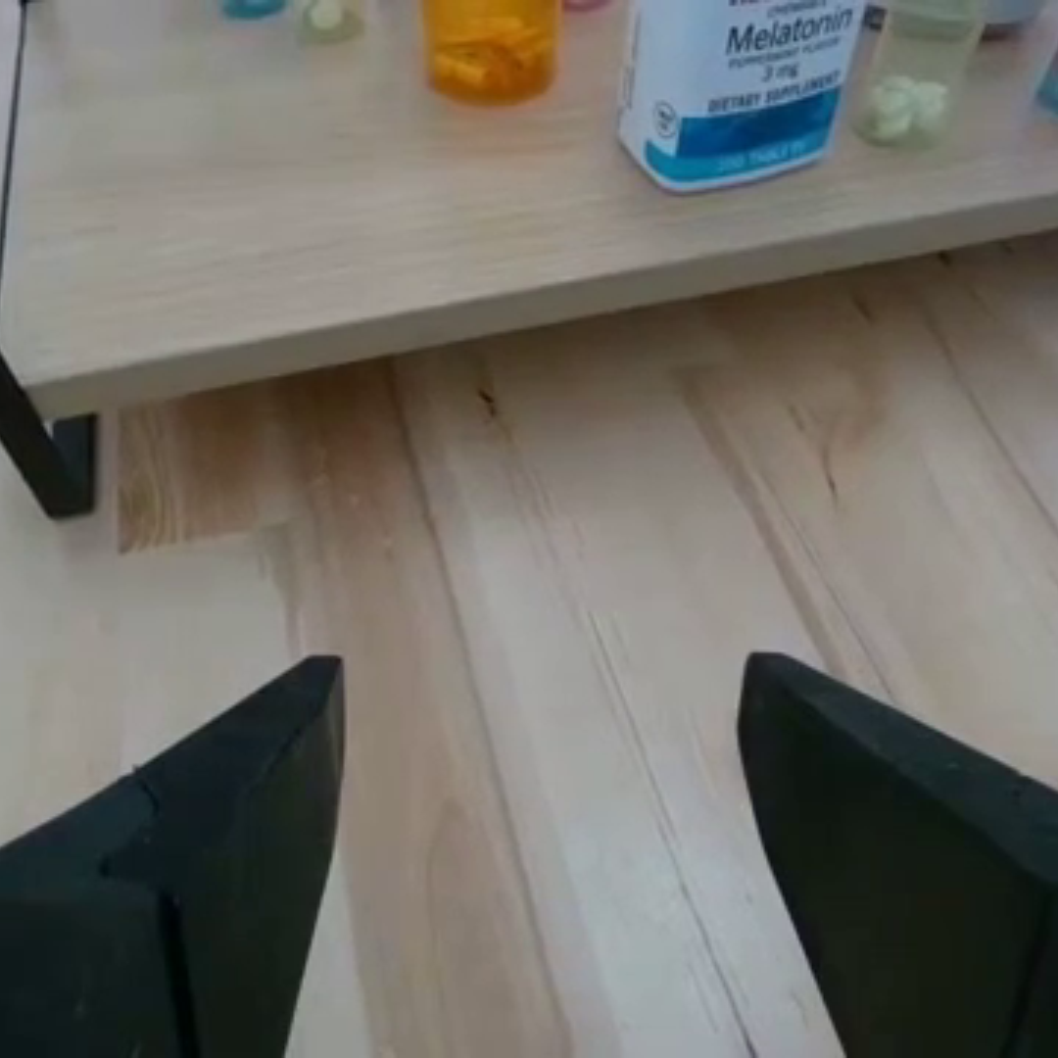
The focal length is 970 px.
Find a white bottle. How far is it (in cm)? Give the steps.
Location: (736, 63)
Opposite edges: (621, 95), (839, 95)
Size in the image = 839 - 621 = 218 px
Actual size ≈ 5.3 cm
Depth = focal length · actual size / size in the image = 970 · 5.3 / 218 = 23.6 cm
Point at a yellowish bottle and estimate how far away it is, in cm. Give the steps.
Location: (483, 48)
Opposite edges: (427, 52), (556, 52)
Size in the image = 556 - 427 = 129 px
Actual size ≈ 3.7 cm
Depth = focal length · actual size / size in the image = 970 · 3.7 / 129 = 27.8 cm
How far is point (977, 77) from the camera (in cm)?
27.6
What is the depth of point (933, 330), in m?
0.281
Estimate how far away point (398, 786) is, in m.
0.202
